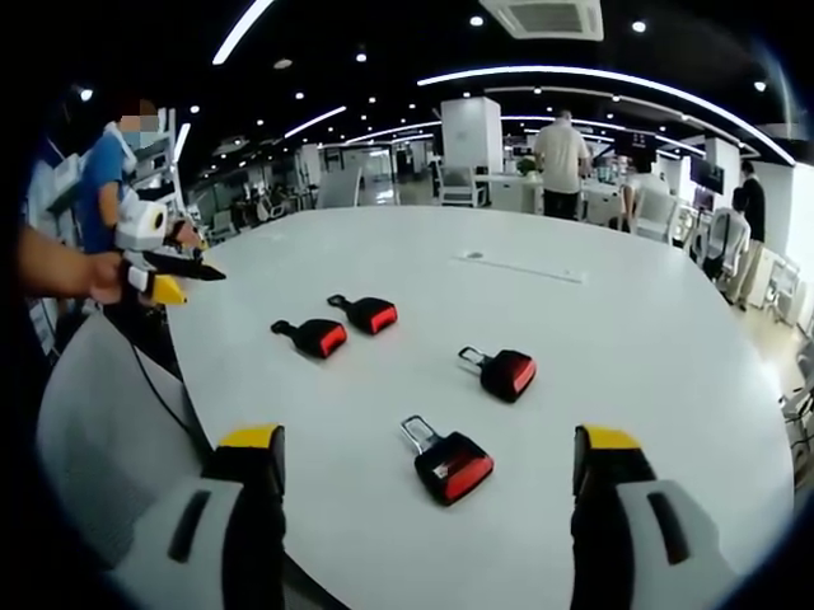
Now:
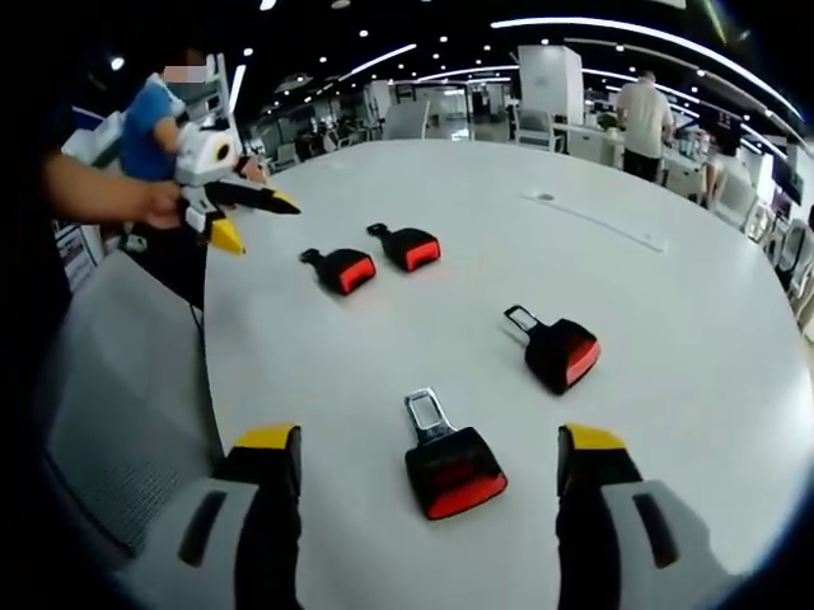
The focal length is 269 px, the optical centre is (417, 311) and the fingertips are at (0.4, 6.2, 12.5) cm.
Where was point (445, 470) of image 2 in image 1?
[448, 461]
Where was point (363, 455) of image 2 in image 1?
[376, 473]
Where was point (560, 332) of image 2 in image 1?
[503, 359]
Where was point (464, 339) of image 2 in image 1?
[431, 378]
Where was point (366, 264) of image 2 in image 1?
[339, 331]
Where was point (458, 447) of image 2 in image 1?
[452, 447]
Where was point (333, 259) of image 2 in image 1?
[307, 329]
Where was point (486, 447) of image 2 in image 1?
[472, 442]
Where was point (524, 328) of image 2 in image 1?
[475, 362]
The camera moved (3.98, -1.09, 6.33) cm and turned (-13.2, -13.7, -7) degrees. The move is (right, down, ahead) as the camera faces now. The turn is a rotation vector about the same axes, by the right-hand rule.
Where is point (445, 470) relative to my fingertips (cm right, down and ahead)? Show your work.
Match in image 1: (448, 461)
Lens distortion: significant, but it mostly cancels in the depth
With the camera's turn undone = (448, 461) rotated by (13.2, 13.7, 7) degrees = (496, 399)
Parallax in y = 399 - 470 = -71 px
Pixels from centre = 399 - 311 = 88 px
Depth = (focal length * move down - pixels from centre * move ahead) / parallax = (269 * (-1.09) - 88 * 6.33) / (-71) = (-293.21 - 557.04) / (-71) = -850.25 / (-71) = 12.0 cm
Right of the camera ≈ 1.5 cm
Down from the camera ≈ 8.1 cm
Offset = (right, down, depth) - fingertips = (1.5, 8.1, 12.0) - (0.4, 6.2, 12.5) = (1.1, 1.9, -0.5) cm
Between the fingers? no
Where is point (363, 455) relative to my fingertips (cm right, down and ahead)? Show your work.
Match in image 1: (376, 473)
Lens distortion: significant, but it mostly cancels in the depth
With the camera's turn undone = (376, 473) rotated by (13.2, 13.7, 7) degrees = (428, 394)
Parallax in x = 428 - 363 = 65 px
Pixels from centre = 428 - 417 = 11 px
Depth = (focal length * move right - pixels from centre * move ahead) / parallax = (269 * 3.98 - 11 * 6.33) / 65 = (1070.62 - 69.63) / 65 = 1000.99 / 65 = 15.4 cm
Right of the camera ≈ -3.5 cm
Down from the camera ≈ 9.3 cm
Offset = (right, down, depth) - fingertips = (-3.5, 9.3, 15.4) - (0.4, 6.2, 12.5) = (-3.9, 3.1, 2.9) cm
Between the fingers? no
